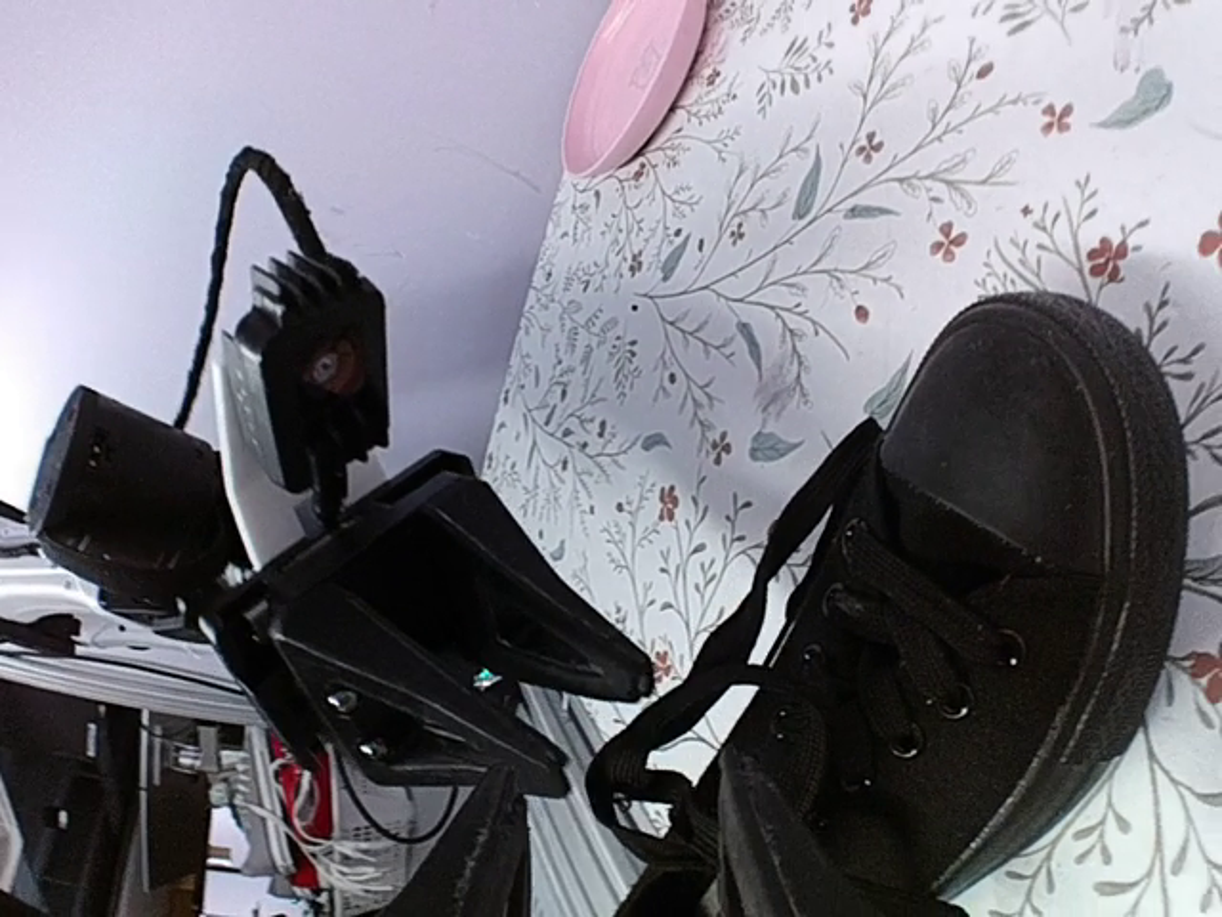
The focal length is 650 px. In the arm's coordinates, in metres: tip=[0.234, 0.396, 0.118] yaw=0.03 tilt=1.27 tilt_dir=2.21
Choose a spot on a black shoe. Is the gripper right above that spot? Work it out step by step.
Black shoe: at (965, 663)
Spot straight below the gripper: (907, 753)
Error right in the picture ≈ 0.020 m
Error up in the picture ≈ 0.017 m
Picture right, in the arm's axes = (cos(yaw), sin(yaw)) = (cos(0.03), sin(0.03)) = (1.000, 0.030)
Picture up, in the arm's axes = (-sin(yaw), cos(yaw)) = (-0.030, 1.000)
Move = error right × picture right + error up × picture up = 0.020 × (1.000, 0.030) + 0.017 × (-0.030, 1.000) = (0.019, 0.018) m
Goal = tip + move = (0.234, 0.396) + (0.019, 0.018) = (0.253, 0.414) m
Length of the move = √(0.019² + 0.018²) = 0.026 m
Lined up (within 0.02 m)? 0.026 ≥ 0.02, so no
